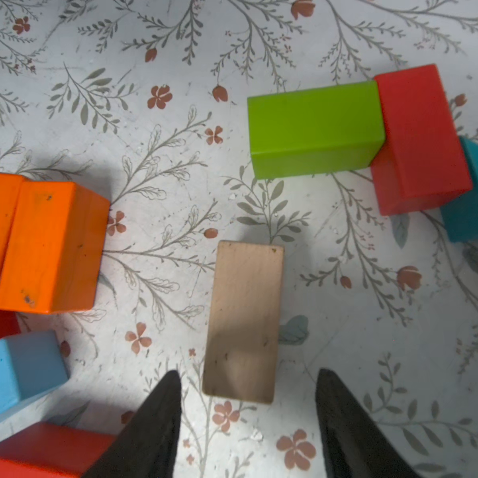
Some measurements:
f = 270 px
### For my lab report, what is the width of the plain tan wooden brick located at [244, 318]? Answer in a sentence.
The physical width of the plain tan wooden brick located at [244, 318] comes out to 2.9 centimeters.

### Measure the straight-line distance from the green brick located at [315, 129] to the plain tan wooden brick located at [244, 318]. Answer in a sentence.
The actual distance between the green brick located at [315, 129] and the plain tan wooden brick located at [244, 318] is close to 8.4 centimeters.

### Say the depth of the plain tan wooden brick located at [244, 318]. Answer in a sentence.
Seen from the camera, the plain tan wooden brick located at [244, 318] lies at a depth of 11.1 centimeters.

